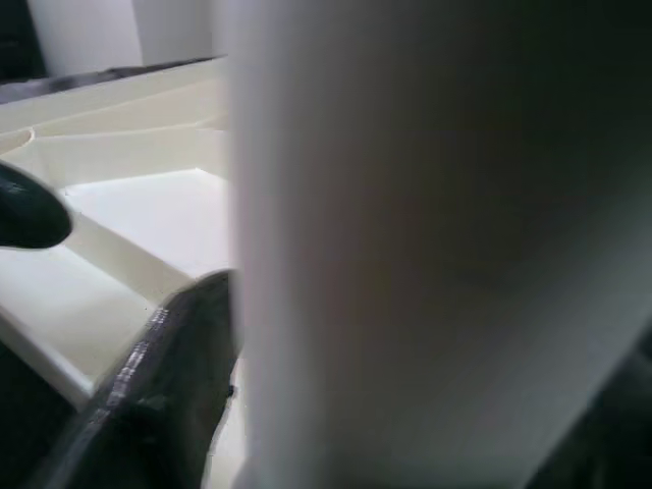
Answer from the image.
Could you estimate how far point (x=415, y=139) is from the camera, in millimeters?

approx. 47 millimeters

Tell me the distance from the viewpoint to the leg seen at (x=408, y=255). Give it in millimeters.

approx. 52 millimeters

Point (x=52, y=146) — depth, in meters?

approx. 0.232 meters

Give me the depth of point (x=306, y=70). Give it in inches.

approx. 1.6 inches

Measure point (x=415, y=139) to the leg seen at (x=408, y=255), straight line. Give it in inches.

approx. 0.6 inches

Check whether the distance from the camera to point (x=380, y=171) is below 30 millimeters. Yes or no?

no

